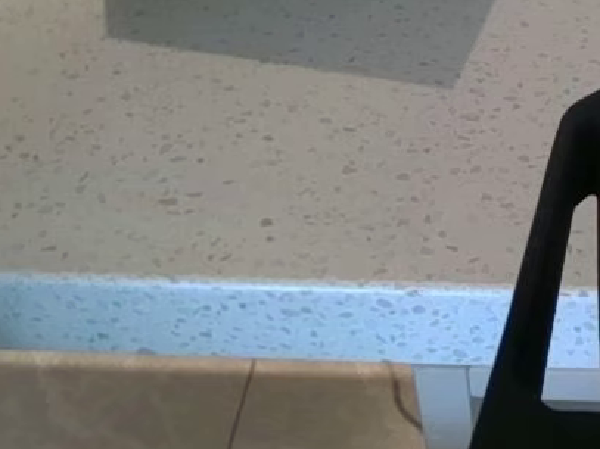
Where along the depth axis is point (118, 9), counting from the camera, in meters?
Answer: 0.411 m
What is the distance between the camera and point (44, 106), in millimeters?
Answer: 374 mm
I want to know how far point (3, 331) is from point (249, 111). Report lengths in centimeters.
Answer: 10.5 cm
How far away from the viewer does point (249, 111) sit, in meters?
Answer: 0.355 m
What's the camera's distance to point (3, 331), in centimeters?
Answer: 34.0 cm
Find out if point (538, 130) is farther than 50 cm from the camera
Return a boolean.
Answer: False
